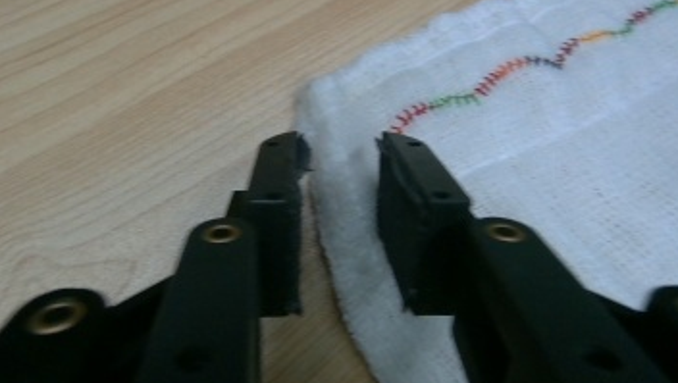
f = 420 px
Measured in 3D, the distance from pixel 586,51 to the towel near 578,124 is 3.2 cm.
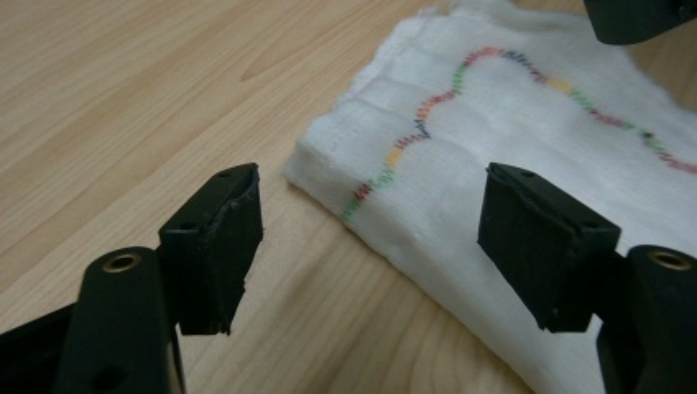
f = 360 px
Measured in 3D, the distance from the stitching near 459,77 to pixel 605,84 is 4.8 cm.
